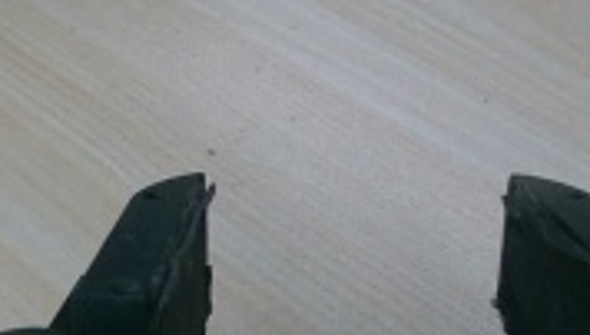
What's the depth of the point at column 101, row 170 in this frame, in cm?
17.6 cm
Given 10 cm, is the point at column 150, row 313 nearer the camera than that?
yes
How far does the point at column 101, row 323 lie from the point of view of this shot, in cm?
7.2 cm
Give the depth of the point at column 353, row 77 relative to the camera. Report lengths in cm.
18.5 cm
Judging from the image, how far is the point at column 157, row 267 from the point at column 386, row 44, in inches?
5.0 in
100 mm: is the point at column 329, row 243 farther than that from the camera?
yes
